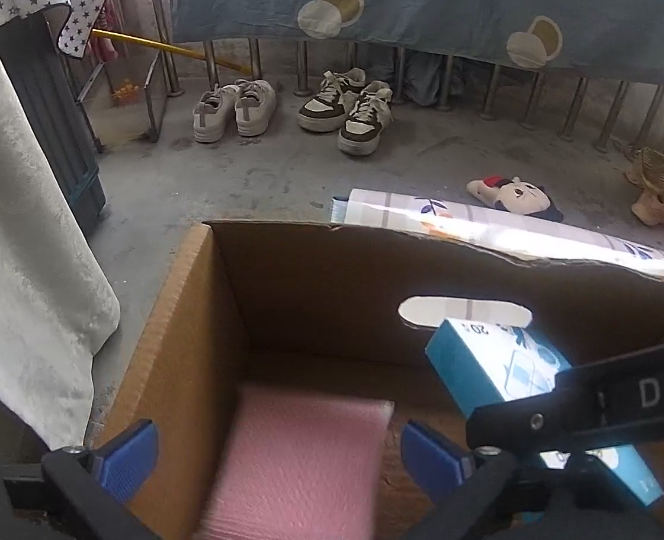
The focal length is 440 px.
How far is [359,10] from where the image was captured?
108.5 cm

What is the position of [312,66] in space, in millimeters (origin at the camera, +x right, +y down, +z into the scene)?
(-47, -650, 1307)

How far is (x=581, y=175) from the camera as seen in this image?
1155 mm

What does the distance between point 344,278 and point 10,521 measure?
19.1 cm

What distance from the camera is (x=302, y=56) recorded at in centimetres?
125.5

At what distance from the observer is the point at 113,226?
3.058 ft

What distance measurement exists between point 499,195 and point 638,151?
776mm

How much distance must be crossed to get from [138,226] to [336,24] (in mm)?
781

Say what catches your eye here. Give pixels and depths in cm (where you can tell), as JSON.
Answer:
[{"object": "pink mesh sponge", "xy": [300, 470]}, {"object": "plush doll", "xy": [519, 198], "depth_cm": 89.8}, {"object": "open cardboard box", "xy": [169, 346], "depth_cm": 17.1}]

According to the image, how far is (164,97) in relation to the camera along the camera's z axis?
1.320 metres

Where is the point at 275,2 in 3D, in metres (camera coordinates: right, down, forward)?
(-0.136, -0.773, 1.097)

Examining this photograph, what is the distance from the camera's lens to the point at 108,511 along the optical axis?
62 mm

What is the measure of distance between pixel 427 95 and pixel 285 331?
4.004 feet

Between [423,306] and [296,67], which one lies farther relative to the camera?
[296,67]

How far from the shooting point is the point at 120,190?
102.5 cm

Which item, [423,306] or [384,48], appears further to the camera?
[384,48]

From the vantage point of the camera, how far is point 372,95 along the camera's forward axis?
1.121m
